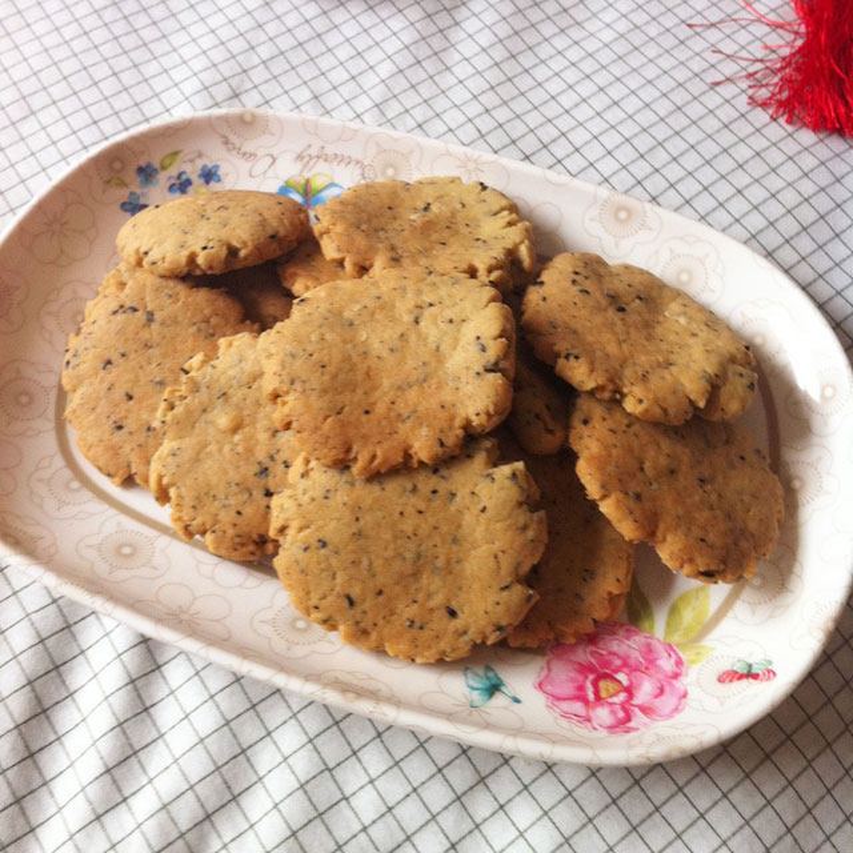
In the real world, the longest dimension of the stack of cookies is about 188 millimetres.
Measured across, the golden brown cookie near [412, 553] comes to 66 millimetres.
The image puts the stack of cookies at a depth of 321 millimetres.
